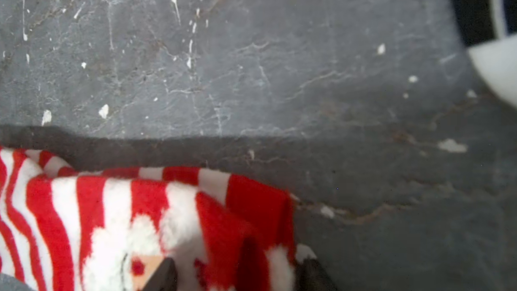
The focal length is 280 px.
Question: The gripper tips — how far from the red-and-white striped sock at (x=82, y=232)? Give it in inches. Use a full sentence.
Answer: The red-and-white striped sock at (x=82, y=232) lies roughly 2.7 in from the fingertips.

